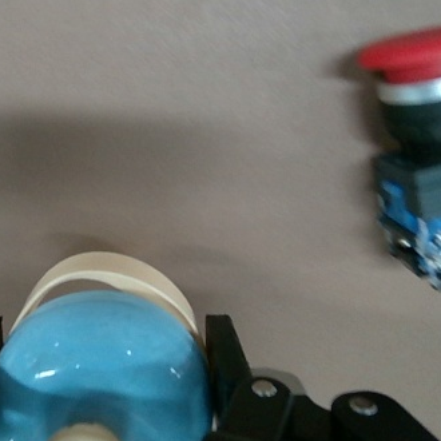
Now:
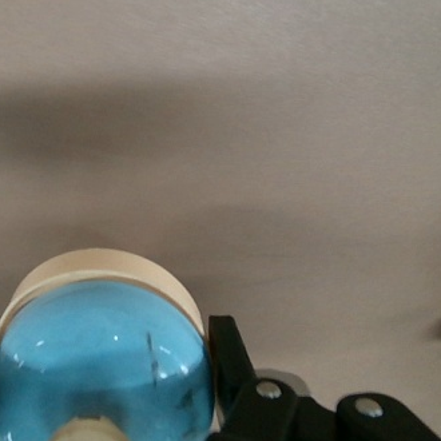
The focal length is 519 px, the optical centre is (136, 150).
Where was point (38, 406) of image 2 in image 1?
moved
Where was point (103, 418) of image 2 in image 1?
moved
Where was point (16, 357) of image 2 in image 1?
moved
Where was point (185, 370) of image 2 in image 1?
moved
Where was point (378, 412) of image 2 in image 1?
on the gripper
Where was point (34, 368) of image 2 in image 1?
moved
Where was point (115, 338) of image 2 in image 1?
moved
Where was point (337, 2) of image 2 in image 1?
out of view
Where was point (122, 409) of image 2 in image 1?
moved
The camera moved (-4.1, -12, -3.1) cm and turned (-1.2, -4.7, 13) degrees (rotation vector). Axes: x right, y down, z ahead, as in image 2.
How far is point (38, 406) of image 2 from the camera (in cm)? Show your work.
Same point in image 1: it moved, so can't triangulate
Estimated depth ≈ 11.7 cm
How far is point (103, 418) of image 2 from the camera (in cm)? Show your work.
Same point in image 1: it moved, so can't triangulate
Estimated depth ≈ 11.3 cm
